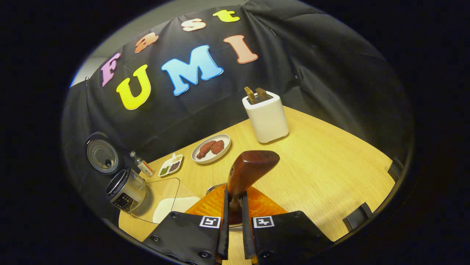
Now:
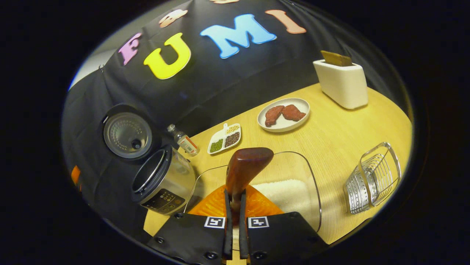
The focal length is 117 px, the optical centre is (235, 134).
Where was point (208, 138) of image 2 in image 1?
[160, 164]
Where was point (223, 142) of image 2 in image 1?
[169, 169]
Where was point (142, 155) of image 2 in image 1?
[112, 172]
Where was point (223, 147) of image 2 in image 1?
[167, 172]
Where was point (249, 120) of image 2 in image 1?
[190, 152]
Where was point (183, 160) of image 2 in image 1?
[139, 179]
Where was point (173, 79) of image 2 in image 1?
[136, 111]
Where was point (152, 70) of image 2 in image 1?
[122, 99]
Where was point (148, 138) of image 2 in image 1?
[115, 160]
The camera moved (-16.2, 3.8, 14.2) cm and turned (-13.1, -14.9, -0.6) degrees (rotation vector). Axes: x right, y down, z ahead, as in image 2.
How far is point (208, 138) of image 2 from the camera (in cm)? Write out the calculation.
Match in image 1: (160, 164)
Lens distortion: too large to triangulate
Depth ≈ 65.6 cm
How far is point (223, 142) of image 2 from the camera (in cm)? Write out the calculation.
Match in image 1: (169, 169)
Lens distortion: too large to triangulate
Depth ≈ 49.6 cm
